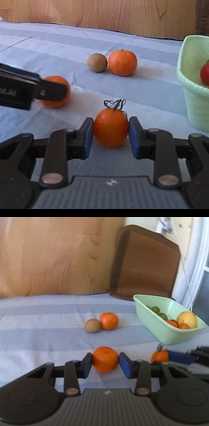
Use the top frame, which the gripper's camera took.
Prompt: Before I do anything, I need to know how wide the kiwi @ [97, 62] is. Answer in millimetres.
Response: About 29 mm across.

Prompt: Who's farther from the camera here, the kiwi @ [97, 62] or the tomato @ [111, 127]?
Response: Farther: the kiwi

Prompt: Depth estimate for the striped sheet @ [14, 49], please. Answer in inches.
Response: That's 14.5 in.

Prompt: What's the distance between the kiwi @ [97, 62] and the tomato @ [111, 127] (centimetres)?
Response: I get 15.3 cm.

